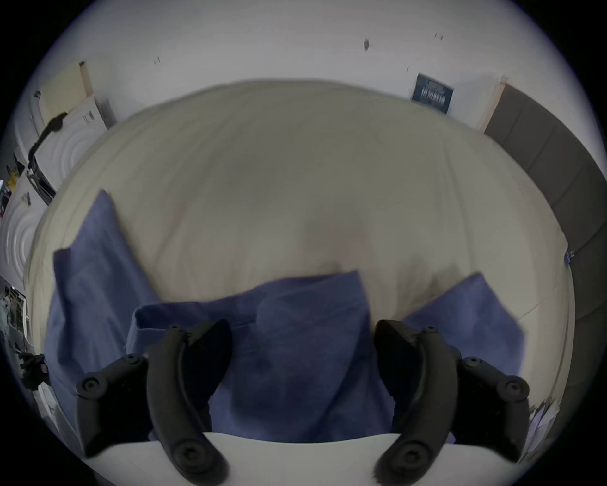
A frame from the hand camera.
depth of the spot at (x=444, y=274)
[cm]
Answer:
About 11.4 cm
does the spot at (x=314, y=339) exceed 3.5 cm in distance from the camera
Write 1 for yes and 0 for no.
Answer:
1
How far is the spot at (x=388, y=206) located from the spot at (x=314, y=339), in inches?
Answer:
About 5.0 in
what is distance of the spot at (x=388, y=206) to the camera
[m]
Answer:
About 0.146 m
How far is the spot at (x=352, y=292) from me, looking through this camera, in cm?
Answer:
About 8.3 cm
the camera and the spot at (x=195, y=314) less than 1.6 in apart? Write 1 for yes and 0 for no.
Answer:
0
